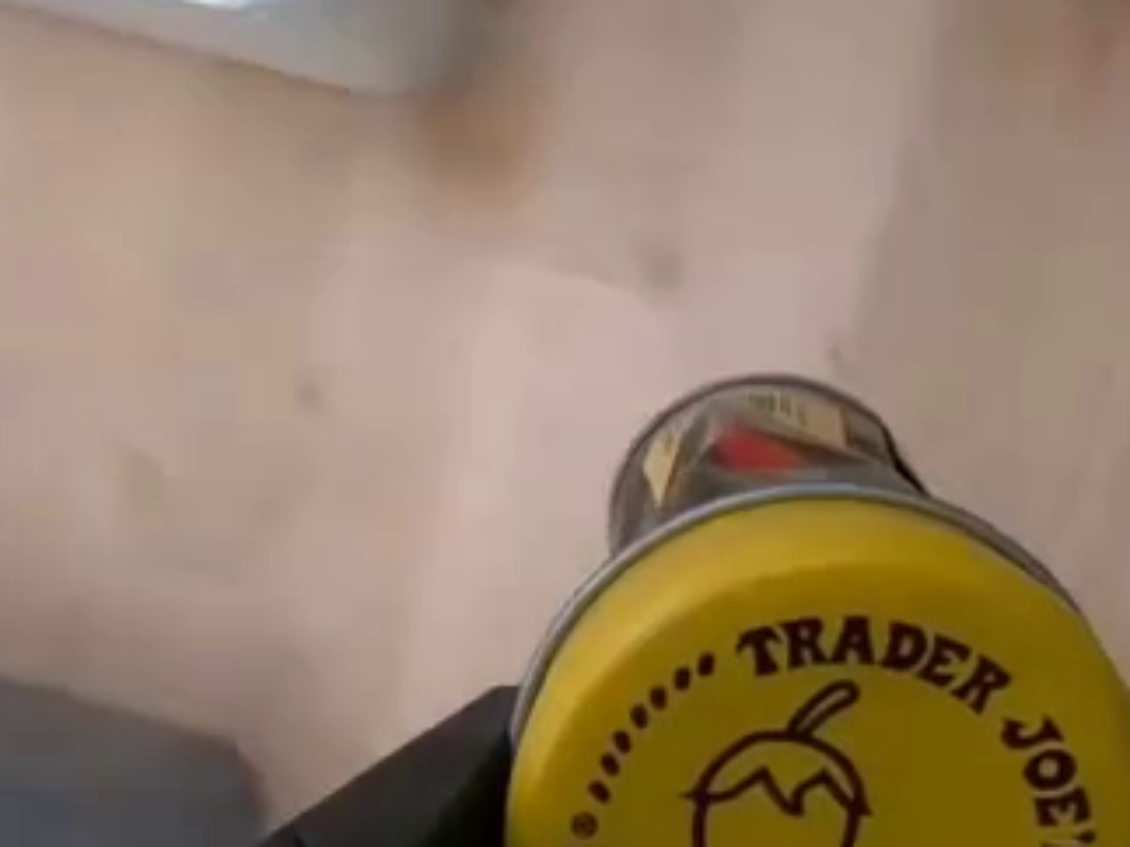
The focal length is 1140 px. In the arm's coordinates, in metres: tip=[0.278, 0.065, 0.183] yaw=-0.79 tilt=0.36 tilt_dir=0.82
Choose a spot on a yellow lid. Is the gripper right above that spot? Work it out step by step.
Yellow lid: at (827, 806)
Going straight down, the gripper lands at: (799, 756)
Error right in the picture ≈ -0.001 m
Error up in the picture ≈ 0.002 m
Picture right, in the arm's axes = (cos(yaw), sin(yaw)) = (cos(-0.79), sin(-0.79)) = (0.704, -0.710)
Picture up, in the arm's axes = (-sin(yaw), cos(yaw)) = (0.710, 0.704)
Move = error right × picture right + error up × picture up = -0.001 × (0.704, -0.710) + 0.002 × (0.710, 0.704) = (0.001, 0.002) m
Target = tip + move = (0.278, 0.065) + (0.001, 0.002) = (0.279, 0.067) m
Distance to move = √(0.001² + 0.002²) = 0.002 m
Lined up (within 0.02 m)? 0.002 < 0.02, so yes
